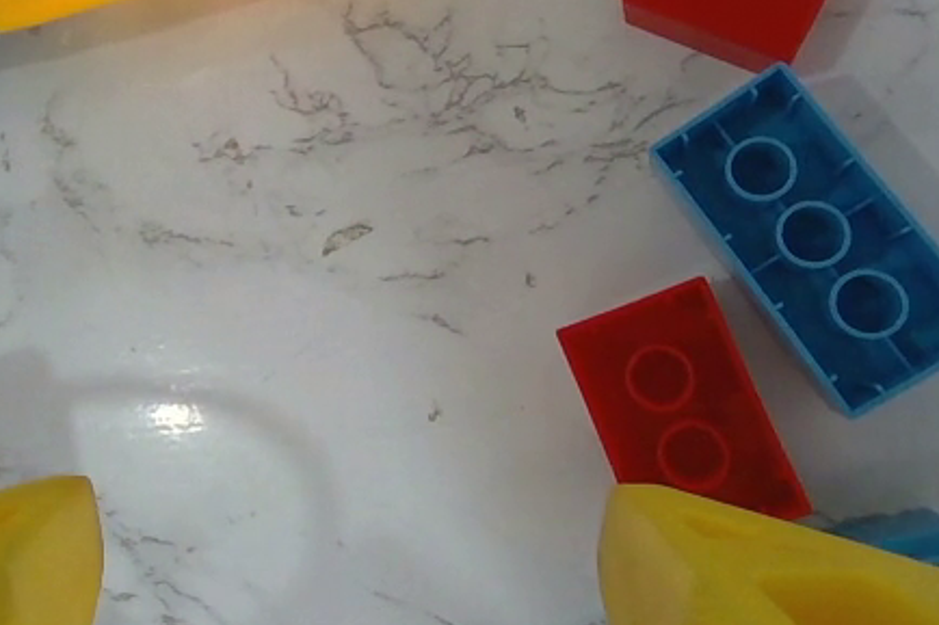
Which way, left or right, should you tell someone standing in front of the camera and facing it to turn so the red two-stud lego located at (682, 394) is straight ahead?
Left.
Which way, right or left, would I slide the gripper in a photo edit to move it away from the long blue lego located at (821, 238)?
Left.
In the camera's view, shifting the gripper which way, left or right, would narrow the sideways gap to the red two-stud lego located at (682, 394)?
Right.
